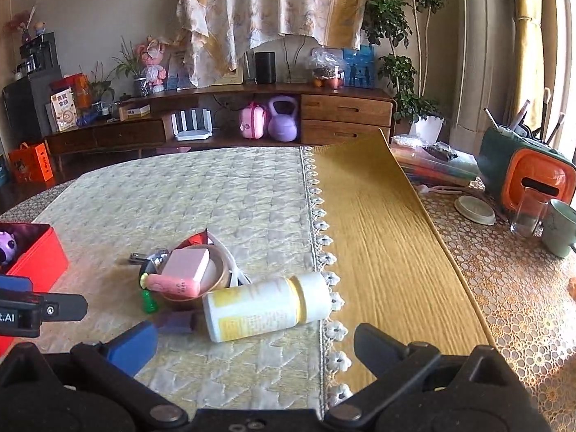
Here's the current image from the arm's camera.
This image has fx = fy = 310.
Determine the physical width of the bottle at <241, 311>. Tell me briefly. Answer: Width-wise, the bottle at <241, 311> comes in at 42 millimetres.
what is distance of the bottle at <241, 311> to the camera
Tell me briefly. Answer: The distance from the camera to the bottle at <241, 311> is 241 millimetres.
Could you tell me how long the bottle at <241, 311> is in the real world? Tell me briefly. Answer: The physical length of the bottle at <241, 311> comes to roughly 104 millimetres.
